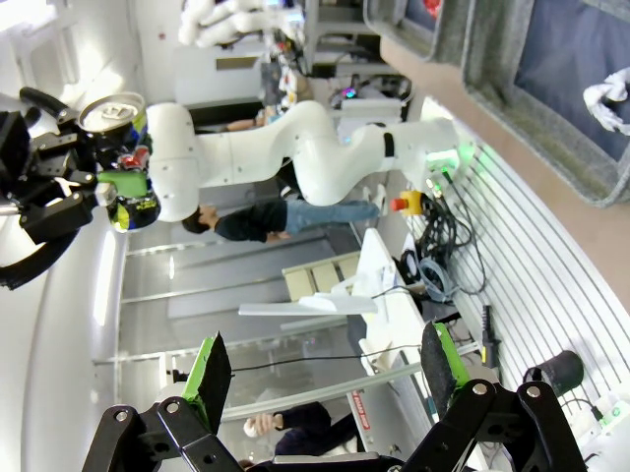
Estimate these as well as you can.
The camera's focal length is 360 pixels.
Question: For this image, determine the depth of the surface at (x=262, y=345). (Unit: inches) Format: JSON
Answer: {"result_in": 119.1}

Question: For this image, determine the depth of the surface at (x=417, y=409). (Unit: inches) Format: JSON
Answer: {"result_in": 38.2}

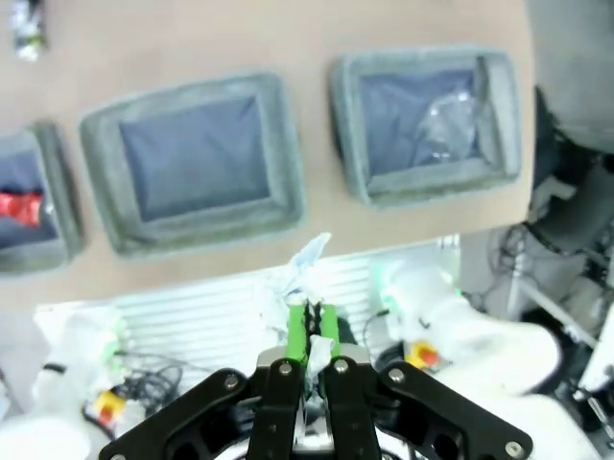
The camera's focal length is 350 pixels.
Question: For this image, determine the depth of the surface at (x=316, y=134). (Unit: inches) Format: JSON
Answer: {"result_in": 20.1}

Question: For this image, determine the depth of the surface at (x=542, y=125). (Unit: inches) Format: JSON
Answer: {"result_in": 42.1}

